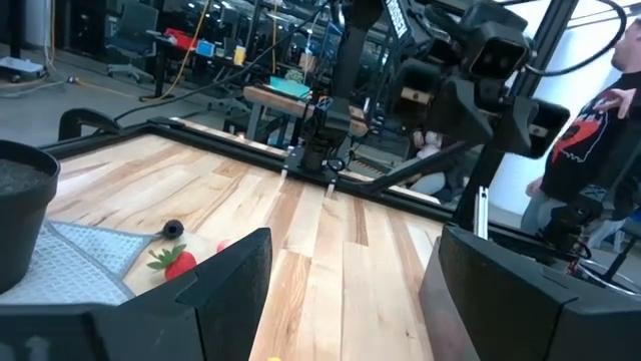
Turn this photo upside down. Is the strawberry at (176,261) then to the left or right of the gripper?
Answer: Right.
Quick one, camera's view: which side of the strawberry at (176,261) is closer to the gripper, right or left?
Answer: Right.
